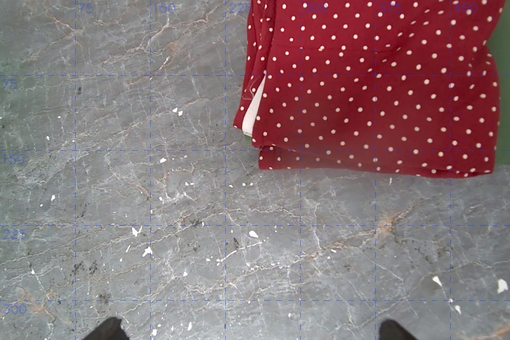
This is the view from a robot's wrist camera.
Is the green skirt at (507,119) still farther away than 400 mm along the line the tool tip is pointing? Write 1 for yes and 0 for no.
0
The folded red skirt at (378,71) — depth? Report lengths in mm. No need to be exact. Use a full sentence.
The folded red skirt at (378,71) appears at a camera distance of 198 mm.
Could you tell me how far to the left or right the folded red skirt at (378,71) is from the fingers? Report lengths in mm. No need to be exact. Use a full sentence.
The TCP must translate sideways to align with the folded red skirt at (378,71), by 93 mm right.
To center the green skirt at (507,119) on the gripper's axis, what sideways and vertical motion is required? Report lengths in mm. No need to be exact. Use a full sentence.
Getting the TCP in line with the green skirt at (507,119) takes 220 mm right and 33 mm up.
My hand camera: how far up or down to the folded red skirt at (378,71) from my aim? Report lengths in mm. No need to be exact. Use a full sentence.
In gripper coordinates, the vertical delta from the gripper's pointing axis to the folded red skirt at (378,71) is 70 mm up.
